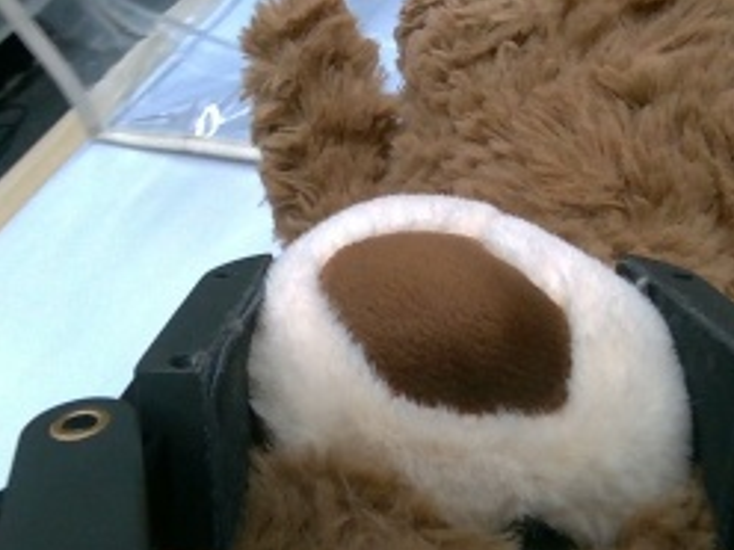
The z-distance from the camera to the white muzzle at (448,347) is 7.9 centimetres.
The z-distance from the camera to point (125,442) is 6.2 centimetres.
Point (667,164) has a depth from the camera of 10.7 centimetres.
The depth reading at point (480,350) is 7.8 centimetres.
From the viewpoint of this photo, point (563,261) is 8.7 centimetres away.
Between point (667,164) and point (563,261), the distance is 3.6 centimetres.
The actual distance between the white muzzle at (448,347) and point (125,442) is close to 3.8 centimetres.
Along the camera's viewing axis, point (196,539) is 7.1 centimetres out.
